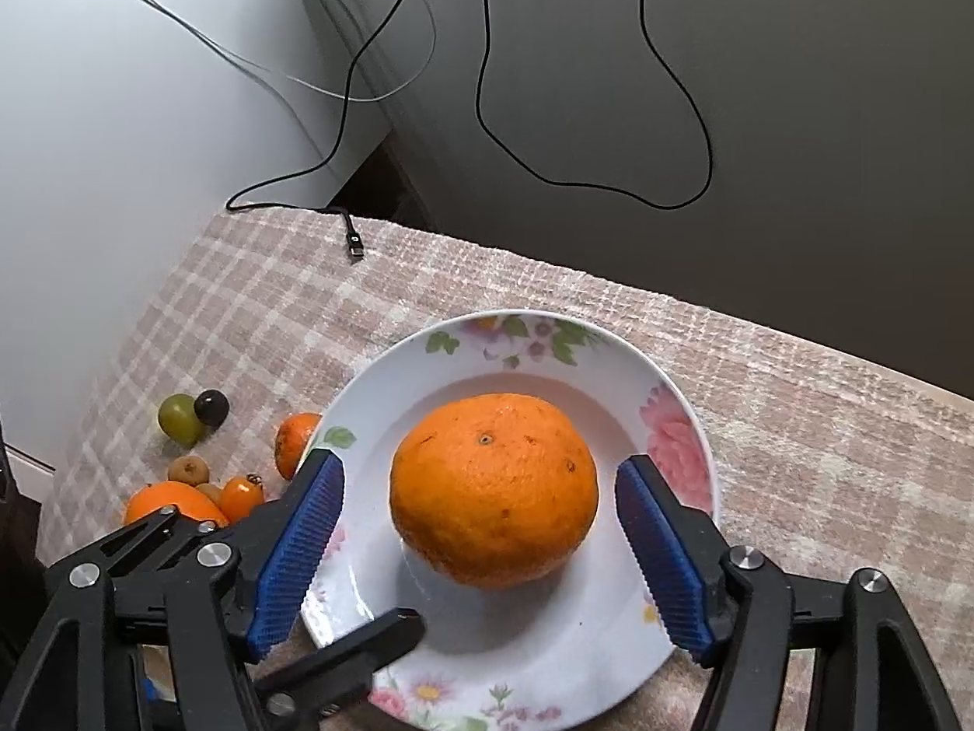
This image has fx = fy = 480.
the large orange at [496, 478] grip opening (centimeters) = 7.0
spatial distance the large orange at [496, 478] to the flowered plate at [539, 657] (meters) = 0.080
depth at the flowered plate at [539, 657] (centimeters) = 15.1
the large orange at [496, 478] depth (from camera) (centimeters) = 14.3
